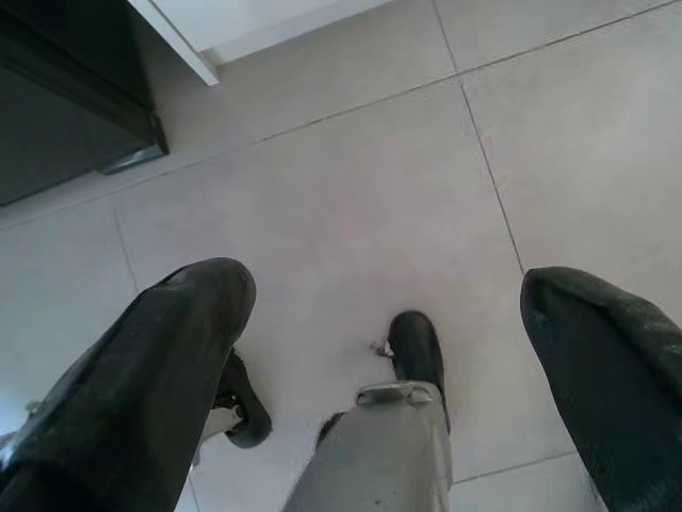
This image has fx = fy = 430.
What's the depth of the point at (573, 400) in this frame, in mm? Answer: 81mm
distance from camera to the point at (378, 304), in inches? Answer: 25.4in
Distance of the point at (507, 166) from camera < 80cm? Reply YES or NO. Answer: YES
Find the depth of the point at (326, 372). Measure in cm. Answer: 64.8cm
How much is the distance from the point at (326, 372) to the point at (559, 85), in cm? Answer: 54.9cm
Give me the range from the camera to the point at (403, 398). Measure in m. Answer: 0.373m
